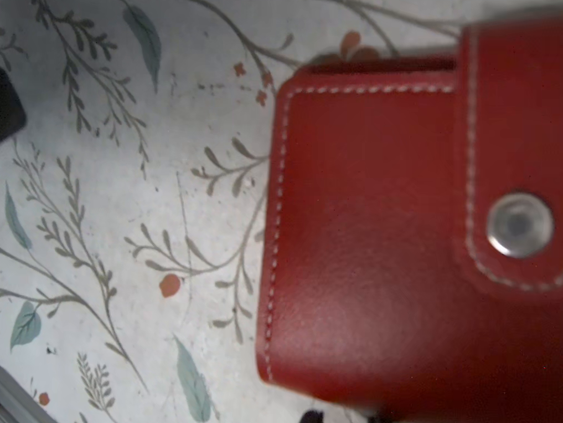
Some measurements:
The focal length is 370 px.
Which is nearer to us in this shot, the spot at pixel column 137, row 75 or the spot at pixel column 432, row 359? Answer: The spot at pixel column 432, row 359.
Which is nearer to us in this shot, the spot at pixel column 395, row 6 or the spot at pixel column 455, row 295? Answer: The spot at pixel column 455, row 295.
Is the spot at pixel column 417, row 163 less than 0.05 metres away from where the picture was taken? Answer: Nope.
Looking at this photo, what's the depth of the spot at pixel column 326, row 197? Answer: 0.079 metres.
